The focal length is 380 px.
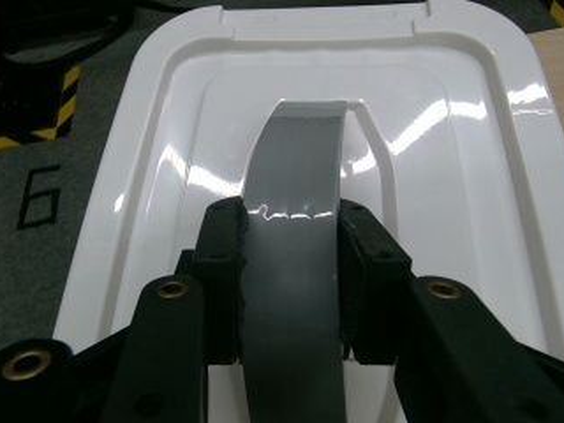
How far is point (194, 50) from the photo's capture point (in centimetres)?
16.9

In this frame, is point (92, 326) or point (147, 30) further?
point (147, 30)

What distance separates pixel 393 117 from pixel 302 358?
4.33 inches

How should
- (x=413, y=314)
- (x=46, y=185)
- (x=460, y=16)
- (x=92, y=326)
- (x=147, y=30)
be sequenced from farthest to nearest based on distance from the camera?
(x=147, y=30)
(x=46, y=185)
(x=460, y=16)
(x=92, y=326)
(x=413, y=314)

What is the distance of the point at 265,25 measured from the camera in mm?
175

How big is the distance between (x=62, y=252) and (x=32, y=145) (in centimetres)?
42.8

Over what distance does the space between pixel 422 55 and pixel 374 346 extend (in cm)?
14.3

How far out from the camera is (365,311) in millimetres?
77

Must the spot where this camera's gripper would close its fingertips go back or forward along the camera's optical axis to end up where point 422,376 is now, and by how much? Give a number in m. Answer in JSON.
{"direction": "back", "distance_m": 0.046}

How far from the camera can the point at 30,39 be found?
53.25 inches

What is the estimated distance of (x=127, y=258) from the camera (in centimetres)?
12.2

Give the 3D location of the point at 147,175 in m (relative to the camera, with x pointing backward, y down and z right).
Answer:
(-0.141, -0.014, -0.051)

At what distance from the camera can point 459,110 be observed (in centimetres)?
16.4

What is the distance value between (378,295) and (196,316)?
0.04 metres

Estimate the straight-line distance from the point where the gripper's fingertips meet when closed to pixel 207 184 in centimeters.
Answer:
4.1

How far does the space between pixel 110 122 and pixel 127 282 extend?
123.3cm

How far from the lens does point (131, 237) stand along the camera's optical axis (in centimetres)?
12.5

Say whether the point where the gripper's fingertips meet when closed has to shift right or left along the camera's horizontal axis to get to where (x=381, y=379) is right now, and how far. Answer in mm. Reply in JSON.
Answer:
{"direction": "right", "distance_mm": 25}

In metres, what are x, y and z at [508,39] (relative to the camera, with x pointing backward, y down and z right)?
(-0.175, -0.076, 0.099)

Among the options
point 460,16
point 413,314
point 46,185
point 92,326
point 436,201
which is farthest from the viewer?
point 46,185

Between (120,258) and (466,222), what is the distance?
11.4 centimetres

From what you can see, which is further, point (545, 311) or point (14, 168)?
point (14, 168)

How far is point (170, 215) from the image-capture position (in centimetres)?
13.1

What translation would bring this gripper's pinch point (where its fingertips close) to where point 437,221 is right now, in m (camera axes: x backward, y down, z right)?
(-0.018, -0.004, 0.051)

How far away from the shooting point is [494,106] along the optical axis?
0.541ft

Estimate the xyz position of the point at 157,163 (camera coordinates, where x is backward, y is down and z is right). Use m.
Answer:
(-0.144, -0.019, -0.048)

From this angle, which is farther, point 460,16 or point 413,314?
point 460,16
